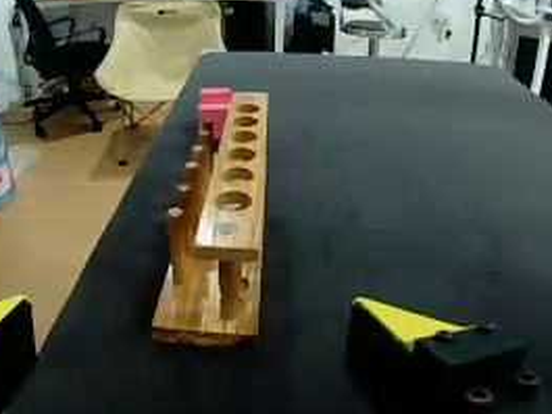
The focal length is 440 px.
- Is point column 190, row 63 further back in the scene than point column 371, row 184?
- Yes
- From this vantage point, how far off is point column 171, row 296 in m?
- 0.29 meters
- What's the camera-distance offset of point column 550, row 48 beyond point column 169, row 5 in m?
- 0.47 meters
- Depth-wise, which is further back, point column 38, row 123 or point column 48, row 306?
- Point column 38, row 123
- Not the pixel distance, the real one: how far is point column 371, row 184 from point column 169, row 5 in m?
- 1.83 meters
